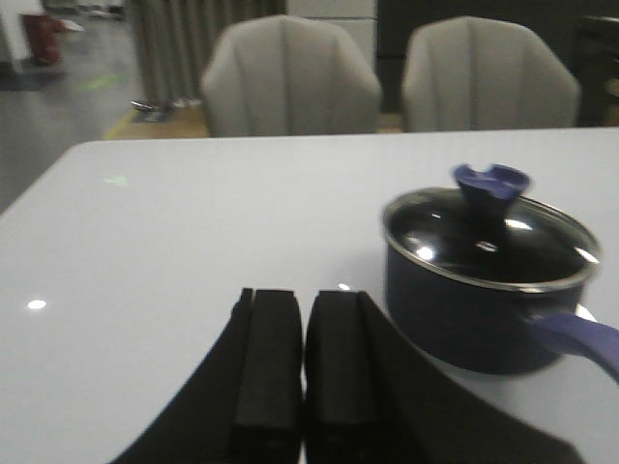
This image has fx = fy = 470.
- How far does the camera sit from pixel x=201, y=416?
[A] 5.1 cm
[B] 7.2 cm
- B
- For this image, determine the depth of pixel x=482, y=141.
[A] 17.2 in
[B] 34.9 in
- B
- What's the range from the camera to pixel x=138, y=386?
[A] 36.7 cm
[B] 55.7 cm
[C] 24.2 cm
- A
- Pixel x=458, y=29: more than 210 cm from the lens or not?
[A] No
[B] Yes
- A
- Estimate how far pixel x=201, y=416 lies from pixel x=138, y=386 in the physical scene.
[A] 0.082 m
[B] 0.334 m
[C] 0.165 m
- B
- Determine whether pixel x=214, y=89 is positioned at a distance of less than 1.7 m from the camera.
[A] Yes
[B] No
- A
